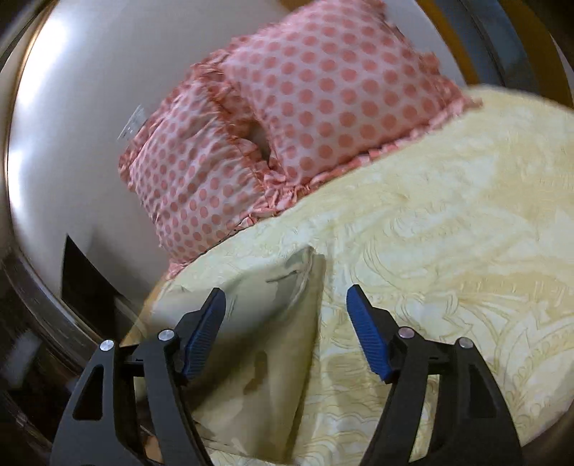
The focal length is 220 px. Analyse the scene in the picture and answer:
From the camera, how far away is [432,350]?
6.4 cm

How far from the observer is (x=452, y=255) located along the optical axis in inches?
5.02

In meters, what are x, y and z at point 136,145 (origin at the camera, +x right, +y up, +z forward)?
(-0.489, 0.292, 0.559)

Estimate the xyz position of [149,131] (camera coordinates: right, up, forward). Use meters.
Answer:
(-0.420, 0.316, 0.531)

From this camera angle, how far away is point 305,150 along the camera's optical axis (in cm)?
39.1

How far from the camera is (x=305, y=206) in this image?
373mm

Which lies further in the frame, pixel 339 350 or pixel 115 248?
pixel 115 248

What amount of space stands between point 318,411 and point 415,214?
0.605 ft

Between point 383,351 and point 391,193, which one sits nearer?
point 383,351

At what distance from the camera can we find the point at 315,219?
316 millimetres

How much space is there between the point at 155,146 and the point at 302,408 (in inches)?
25.56

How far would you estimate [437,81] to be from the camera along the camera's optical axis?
10.98 inches

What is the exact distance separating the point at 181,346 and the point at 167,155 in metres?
0.570

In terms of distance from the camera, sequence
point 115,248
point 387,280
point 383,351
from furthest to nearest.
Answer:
point 115,248 → point 387,280 → point 383,351

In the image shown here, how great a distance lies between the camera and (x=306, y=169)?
408 millimetres

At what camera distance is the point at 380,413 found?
84 millimetres

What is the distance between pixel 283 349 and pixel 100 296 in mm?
1094
